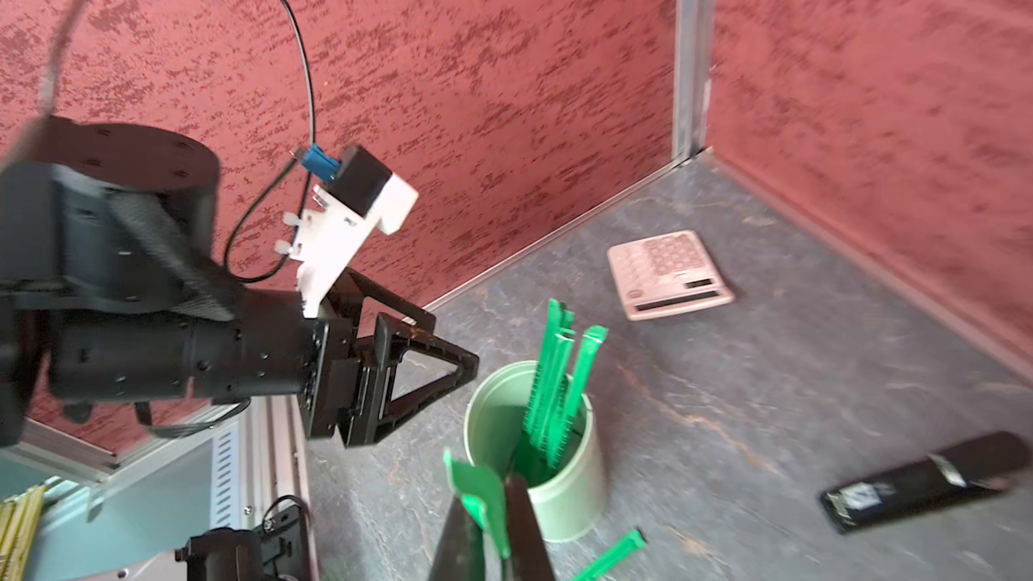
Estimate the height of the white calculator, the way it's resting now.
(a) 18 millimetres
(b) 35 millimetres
(b) 35 millimetres
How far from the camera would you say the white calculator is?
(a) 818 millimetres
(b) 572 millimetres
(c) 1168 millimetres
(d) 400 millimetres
(b) 572 millimetres
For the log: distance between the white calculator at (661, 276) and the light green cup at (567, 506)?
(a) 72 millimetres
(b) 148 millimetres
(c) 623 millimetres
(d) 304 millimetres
(d) 304 millimetres
